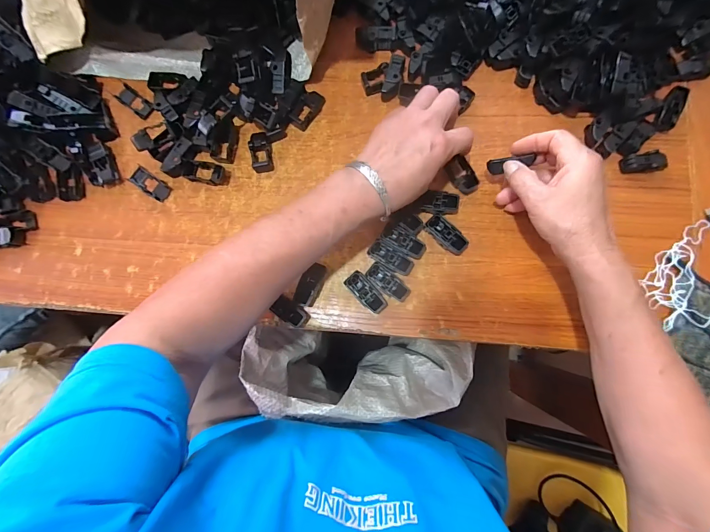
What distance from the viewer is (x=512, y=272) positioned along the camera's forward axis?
37.1cm

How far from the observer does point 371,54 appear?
41.9cm

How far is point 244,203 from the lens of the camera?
0.402 metres

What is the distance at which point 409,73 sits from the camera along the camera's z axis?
400mm

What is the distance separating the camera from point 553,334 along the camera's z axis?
36.2cm

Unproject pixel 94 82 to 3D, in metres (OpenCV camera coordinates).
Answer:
(-0.334, -0.236, 0.427)

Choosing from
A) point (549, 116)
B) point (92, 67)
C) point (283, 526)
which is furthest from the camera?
point (92, 67)

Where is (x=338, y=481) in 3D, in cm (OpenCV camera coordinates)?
(-1.4, 18.2, 27.9)

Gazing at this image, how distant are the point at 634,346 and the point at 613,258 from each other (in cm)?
7.3

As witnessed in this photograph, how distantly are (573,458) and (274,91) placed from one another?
76.7cm

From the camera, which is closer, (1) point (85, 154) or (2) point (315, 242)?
(2) point (315, 242)

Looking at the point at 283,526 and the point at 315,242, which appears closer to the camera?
the point at 283,526

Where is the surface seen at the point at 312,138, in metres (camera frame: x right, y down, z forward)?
(-0.052, -0.157, 0.408)

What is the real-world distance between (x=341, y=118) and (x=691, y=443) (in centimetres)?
44.4

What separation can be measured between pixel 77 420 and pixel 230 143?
32.5cm

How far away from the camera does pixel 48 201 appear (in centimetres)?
41.9

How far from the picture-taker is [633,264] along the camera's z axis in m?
0.368

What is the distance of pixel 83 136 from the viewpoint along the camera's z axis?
0.402 meters

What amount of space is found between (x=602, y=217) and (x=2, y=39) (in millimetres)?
670

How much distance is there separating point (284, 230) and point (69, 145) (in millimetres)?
328

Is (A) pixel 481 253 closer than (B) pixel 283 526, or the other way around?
(B) pixel 283 526

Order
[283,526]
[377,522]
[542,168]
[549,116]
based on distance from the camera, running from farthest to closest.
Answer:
[549,116] → [542,168] → [377,522] → [283,526]

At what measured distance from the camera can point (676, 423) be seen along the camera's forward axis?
0.827 ft
